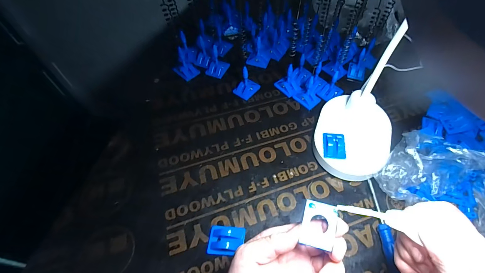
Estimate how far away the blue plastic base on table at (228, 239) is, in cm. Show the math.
Opposite edges: (208, 240), (244, 240)
Physical size ≈ 4.8 cm
Size in the image = 244 - 208 = 36 px
Focal length ≈ 260 px
Distance from the camera = focal length × physical size / size in the image = 260 × 4.8 / 36 = 34.7 cm
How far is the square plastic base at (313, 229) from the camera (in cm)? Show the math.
Opposite edges: (324, 203), (314, 248)
Physical size ≈ 4.3 cm
Size in the image = √((324 - 314)² + (248 - 203)²) = 46 px
Distance from the camera = focal length × physical size / size in the image = 260 × 4.3 / 46 = 24.3 cm
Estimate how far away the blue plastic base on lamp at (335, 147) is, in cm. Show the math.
Opposite edges: (334, 133), (334, 159)
Physical size ≈ 3.9 cm
Size in the image = 159 - 133 = 26 px
Distance from the camera = focal length × physical size / size in the image = 260 × 3.9 / 26 = 39.0 cm
